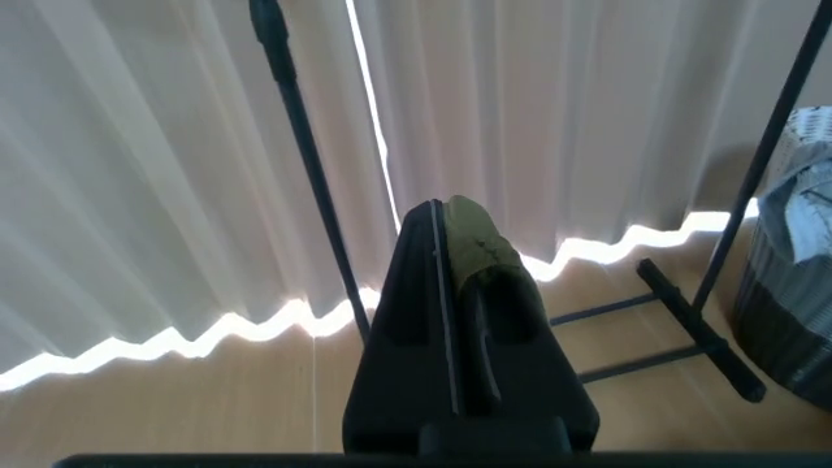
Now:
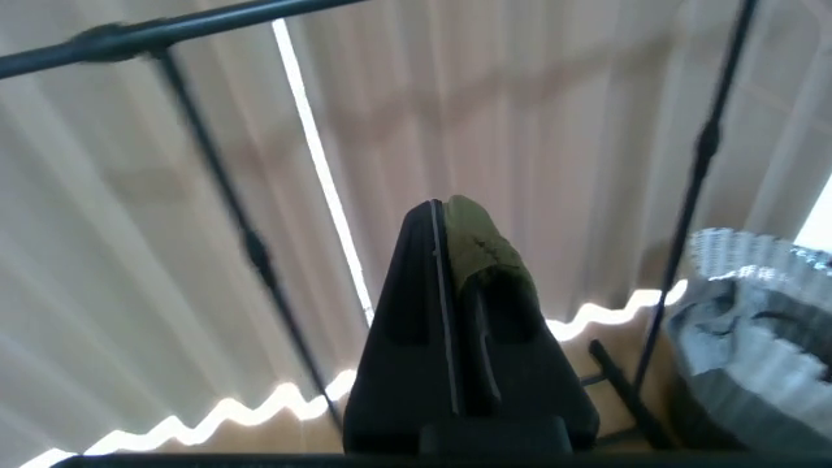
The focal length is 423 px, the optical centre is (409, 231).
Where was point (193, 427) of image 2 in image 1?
[193, 340]
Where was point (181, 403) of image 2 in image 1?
[182, 313]
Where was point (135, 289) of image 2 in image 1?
[130, 159]
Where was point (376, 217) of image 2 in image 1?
[410, 82]
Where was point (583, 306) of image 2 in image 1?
[630, 228]
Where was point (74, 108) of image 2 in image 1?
out of view
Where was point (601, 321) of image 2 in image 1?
[651, 244]
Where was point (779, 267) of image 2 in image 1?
out of view
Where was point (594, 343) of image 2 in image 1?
[645, 263]
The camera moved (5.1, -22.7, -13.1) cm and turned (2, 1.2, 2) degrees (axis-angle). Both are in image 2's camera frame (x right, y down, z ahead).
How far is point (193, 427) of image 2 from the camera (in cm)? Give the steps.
In image 1: (193, 340)
Lens distortion: small
With the camera's turn undone = (193, 340) rotated by (-2, -1.2, -2) degrees = (184, 365)
Shift in y = 365 - 427 = -62 px
Pixels from centre = 365 - 231 = 134 px
Depth = (focal length · move down - pixels from centre · move ahead) / shift = (423 · (-22.7) - 134 · (-13.1)) / (-62) = (-9602.1 - (-1755.4)) / (-62) = -7846.7 / (-62) = 126.6 cm
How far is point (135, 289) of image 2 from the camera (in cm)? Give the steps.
In image 1: (130, 159)
Lens distortion: small
With the camera's turn undone = (130, 159) rotated by (-2, -1.2, -2) degrees = (116, 183)
Shift in y = 183 - 289 = -106 px
Pixels from centre = 183 - 231 = -48 px
Depth = (focal length · move down - pixels from centre · move ahead) / shift = (423 · (-22.7) - (-48) · (-13.1)) / (-106) = (-9602.1 - 628.8) / (-106) = -10230.9 / (-106) = 96.5 cm
